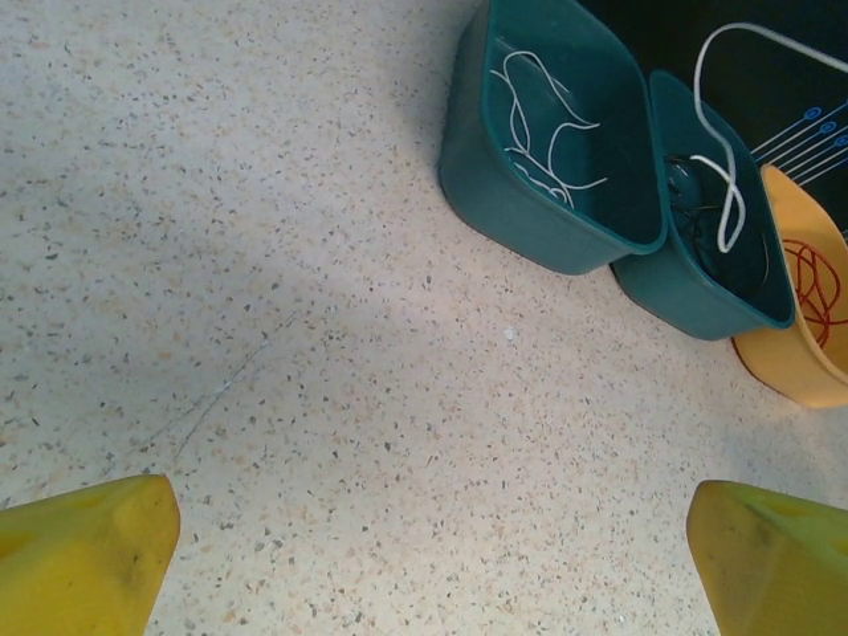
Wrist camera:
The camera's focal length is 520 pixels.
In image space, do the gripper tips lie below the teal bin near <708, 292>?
Yes.
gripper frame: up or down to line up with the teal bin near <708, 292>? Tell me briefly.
You'd move down.
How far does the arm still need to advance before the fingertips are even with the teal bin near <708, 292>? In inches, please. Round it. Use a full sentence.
Along where the gripper points, the separation between its tips and the teal bin near <708, 292> is 11 inches.
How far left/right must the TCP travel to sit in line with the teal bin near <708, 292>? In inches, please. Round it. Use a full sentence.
Seen from the wrist camera, the teal bin near <708, 292> is offset from the fingertips by 8 inches to the right.
